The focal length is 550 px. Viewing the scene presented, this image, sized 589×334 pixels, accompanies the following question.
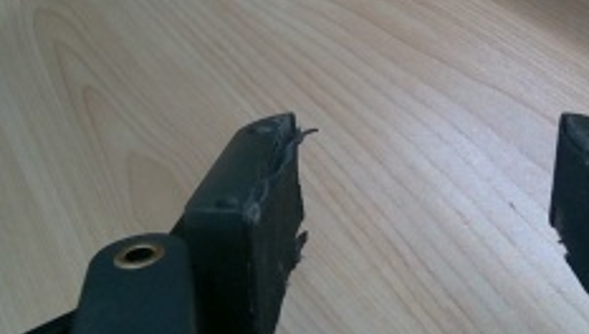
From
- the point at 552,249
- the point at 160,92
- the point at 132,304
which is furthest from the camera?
the point at 160,92

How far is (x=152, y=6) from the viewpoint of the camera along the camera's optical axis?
30.5 centimetres

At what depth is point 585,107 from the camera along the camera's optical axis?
0.18 meters

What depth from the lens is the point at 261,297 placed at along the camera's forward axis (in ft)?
0.25

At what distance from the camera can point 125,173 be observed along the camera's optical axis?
0.26 m

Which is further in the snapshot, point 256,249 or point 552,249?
point 552,249

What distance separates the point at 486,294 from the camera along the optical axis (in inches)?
6.61

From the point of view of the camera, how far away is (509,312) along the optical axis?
0.534ft

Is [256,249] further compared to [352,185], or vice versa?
[352,185]

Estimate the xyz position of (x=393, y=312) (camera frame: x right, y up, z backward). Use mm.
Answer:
(32, -47, -179)

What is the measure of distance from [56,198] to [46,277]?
0.04m

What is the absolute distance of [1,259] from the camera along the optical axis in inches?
10.54

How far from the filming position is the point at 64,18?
333mm

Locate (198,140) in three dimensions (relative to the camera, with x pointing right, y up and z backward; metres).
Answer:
(-0.040, 0.012, -0.248)

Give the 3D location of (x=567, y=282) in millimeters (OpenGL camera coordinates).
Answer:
(83, -35, -158)

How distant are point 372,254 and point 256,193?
4.79 inches

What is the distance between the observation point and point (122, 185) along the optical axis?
0.837 feet

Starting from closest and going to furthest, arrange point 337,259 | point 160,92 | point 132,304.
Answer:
point 132,304 → point 337,259 → point 160,92

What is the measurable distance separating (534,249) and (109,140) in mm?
195

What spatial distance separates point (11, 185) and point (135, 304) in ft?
0.82

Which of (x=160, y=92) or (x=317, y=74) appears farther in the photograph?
(x=160, y=92)

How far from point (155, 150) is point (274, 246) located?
0.605 feet

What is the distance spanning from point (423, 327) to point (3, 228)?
200 millimetres
